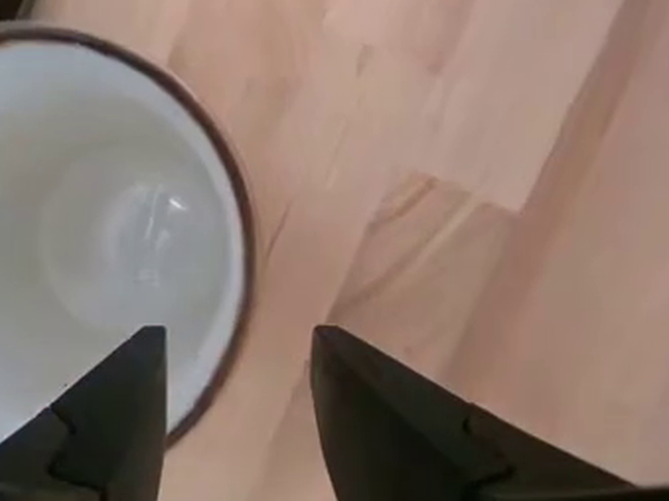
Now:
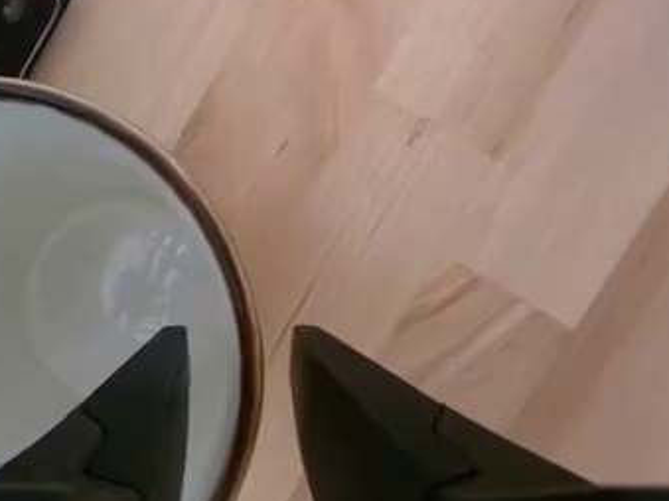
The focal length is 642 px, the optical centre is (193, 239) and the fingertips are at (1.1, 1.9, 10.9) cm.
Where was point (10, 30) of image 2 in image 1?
out of view
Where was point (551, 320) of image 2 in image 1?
[499, 209]
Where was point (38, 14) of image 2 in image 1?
out of view
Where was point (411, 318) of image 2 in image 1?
[379, 222]
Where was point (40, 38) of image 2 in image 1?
[19, 11]
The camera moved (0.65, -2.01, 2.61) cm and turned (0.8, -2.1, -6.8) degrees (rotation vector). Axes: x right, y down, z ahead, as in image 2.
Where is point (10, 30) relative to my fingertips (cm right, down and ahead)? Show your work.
Same point in image 1: out of view, so can't triangulate
Estimated depth ≈ 19.9 cm
Right of the camera = (x − centre x) × depth / focal length = (10 − 193) × 19.9 / 642 = -5.7 cm
Down from the camera = (y − centre y) × depth / focal length = (30 − 239) × 19.9 / 642 = -6.5 cm
From the fingertips = (right, down, depth) − fingertips = (-5.7, -6.5, 19.9) − (1.1, 1.9, 10.9) = (-6.8, -8.4, 9.0) cm
If I closed now, would that point be between the fingertips? no
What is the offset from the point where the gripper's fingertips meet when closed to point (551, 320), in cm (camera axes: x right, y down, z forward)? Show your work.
Same point in image 1: (499, 209)
Lens distortion: small
Without the rotation = (499, 209) rotated by (-0.8, 2.1, 6.8) degrees = (529, 256)
Parallax in y = 256 − 320 = -64 px
Pixels from centre = 256 − 239 = 17 px
Depth = (focal length × move down − pixels from centre × move ahead) / parallax = (642 × (-2.01) − 17 × 2.61) / (-64) = (-1290.42 − 44.37) / (-64) = -1334.79 / (-64) = 20.9 cm
Right of the camera = (x − centre x) × depth / focal length = (551 − 193) × 20.9 / 642 = 11.7 cm
Down from the camera = (y − centre y) × depth / focal length = (320 − 239) × 20.9 / 642 = 2.6 cm
From the fingertips = (right, down, depth) − fingertips = (11.7, 2.6, 20.9) − (1.1, 1.9, 10.9) = (10.6, 0.7, 10.0) cm
If I closed now, would that point be between the fingertips? no
